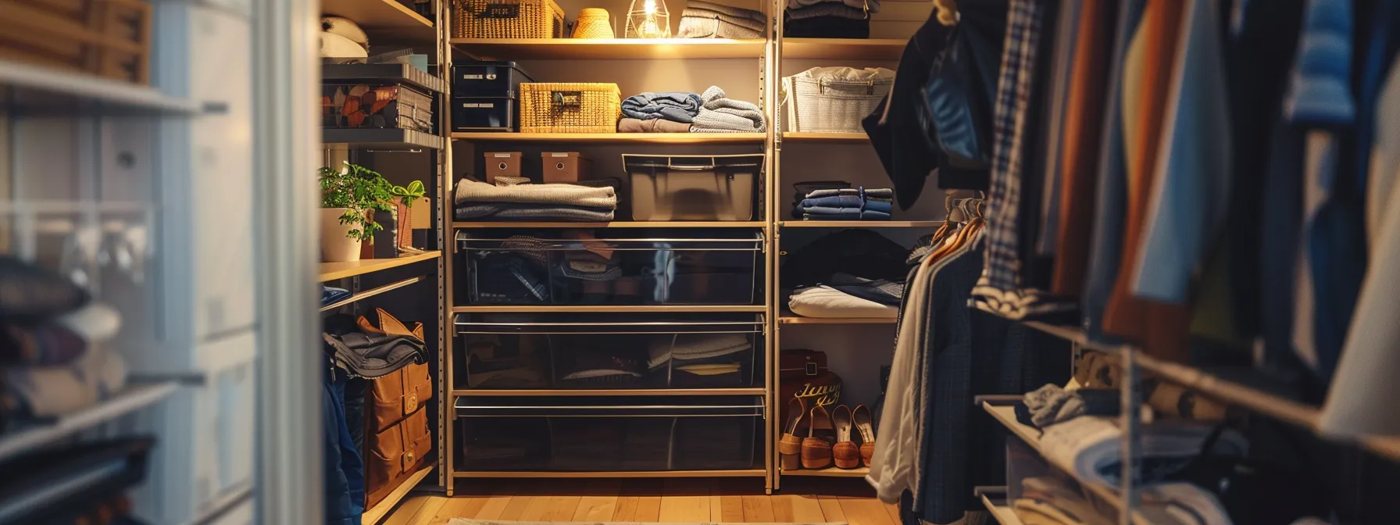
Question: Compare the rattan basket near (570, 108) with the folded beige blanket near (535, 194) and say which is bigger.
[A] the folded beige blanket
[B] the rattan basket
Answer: [A]

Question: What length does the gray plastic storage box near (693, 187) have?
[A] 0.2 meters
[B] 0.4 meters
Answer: [B]

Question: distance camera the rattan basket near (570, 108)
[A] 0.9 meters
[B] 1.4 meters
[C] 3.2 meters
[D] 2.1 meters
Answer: [C]

